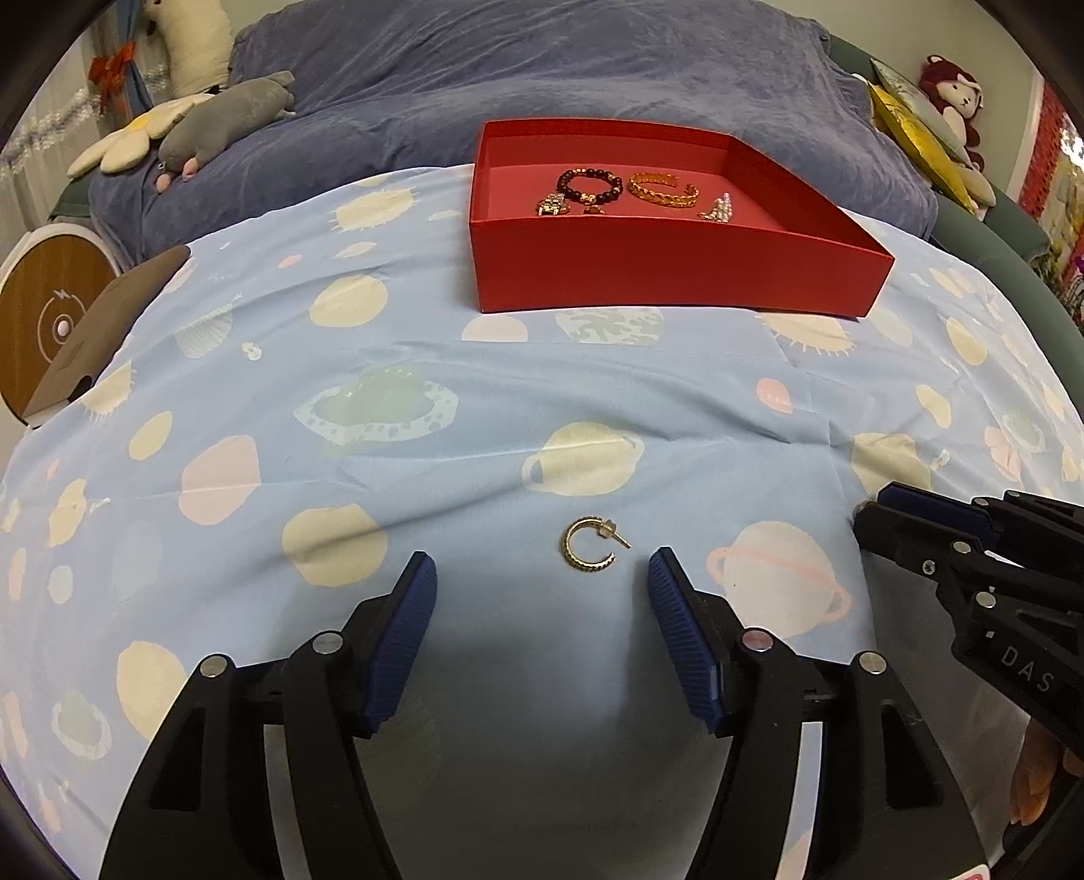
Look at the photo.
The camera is 12 cm above the bed.
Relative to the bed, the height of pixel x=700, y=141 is 4 cm.
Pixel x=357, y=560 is 0 cm above the bed.
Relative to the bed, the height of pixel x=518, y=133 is 3 cm.
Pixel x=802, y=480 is 0 cm above the bed.
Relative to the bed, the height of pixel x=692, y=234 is 4 cm.
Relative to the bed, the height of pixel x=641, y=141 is 3 cm.
